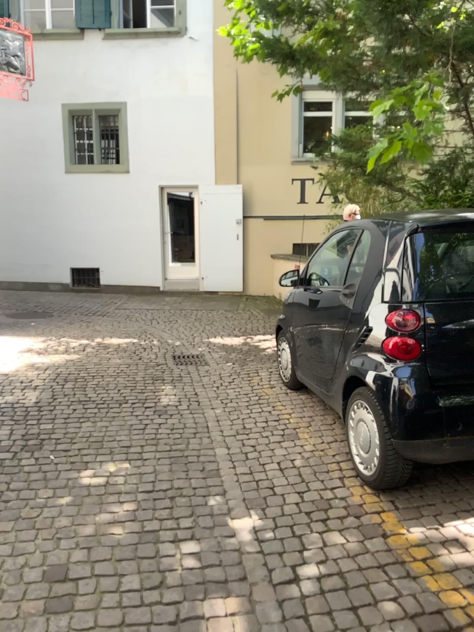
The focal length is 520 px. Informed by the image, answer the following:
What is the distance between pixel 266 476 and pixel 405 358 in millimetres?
1110

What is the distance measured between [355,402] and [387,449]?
434 millimetres

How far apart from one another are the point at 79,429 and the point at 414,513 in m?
2.33

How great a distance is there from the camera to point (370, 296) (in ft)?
10.1

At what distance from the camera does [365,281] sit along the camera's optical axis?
3.13 metres

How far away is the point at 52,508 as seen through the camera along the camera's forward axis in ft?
8.78

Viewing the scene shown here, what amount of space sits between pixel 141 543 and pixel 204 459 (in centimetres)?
96

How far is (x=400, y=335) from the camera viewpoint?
8.90ft

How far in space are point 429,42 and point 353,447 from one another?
3.24m

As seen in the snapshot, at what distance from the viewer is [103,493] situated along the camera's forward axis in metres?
2.85

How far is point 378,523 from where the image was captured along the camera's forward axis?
2.56m

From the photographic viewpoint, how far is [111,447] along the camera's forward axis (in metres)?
3.47

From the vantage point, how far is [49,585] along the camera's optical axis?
2.11 m

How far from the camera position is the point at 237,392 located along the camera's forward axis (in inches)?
183

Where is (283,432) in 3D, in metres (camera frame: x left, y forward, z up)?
(-0.33, 3.78, -0.86)

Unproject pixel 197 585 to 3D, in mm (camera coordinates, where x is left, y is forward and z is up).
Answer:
(168, 2150, -1125)

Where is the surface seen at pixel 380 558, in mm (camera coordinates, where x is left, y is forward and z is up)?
(-632, 2301, -1083)

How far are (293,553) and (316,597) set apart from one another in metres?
0.30
